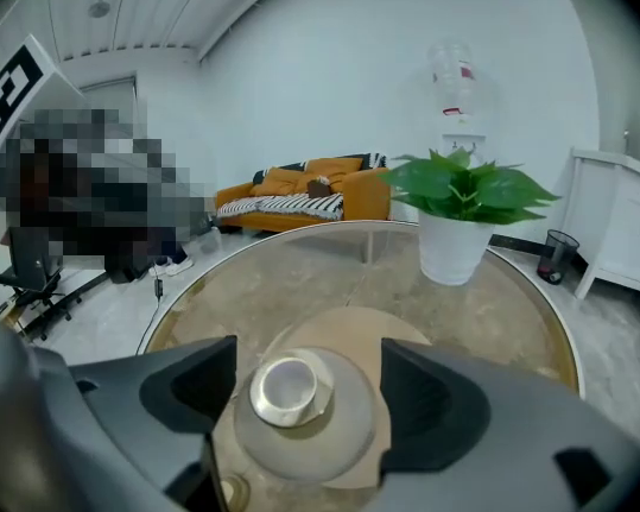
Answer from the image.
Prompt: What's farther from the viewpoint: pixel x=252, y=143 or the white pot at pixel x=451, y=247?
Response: Pixel x=252, y=143.

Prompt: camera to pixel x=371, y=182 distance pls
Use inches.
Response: 41.9 inches.

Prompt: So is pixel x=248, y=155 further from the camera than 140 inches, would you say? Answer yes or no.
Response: No.

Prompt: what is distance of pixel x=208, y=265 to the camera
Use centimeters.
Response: 146.7 centimeters.

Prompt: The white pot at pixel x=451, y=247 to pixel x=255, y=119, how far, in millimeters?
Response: 2494 millimeters.

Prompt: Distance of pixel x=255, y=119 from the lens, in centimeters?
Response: 180.2 centimeters.

